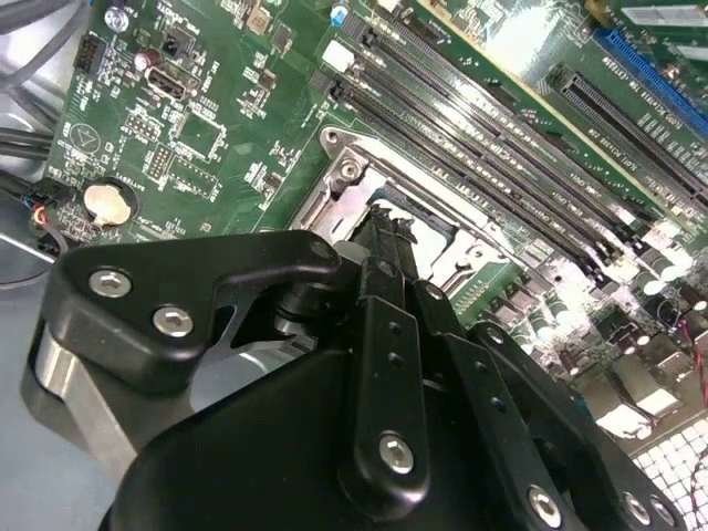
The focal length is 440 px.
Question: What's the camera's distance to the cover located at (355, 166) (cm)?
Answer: approximately 17.6cm

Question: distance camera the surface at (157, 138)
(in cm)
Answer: approximately 17.9cm

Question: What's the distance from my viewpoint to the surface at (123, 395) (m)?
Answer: approximately 0.067m

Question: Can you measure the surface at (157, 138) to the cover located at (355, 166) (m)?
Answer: approximately 0.082m

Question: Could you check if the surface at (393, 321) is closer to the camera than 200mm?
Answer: yes

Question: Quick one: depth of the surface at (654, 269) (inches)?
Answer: approximately 7.9in

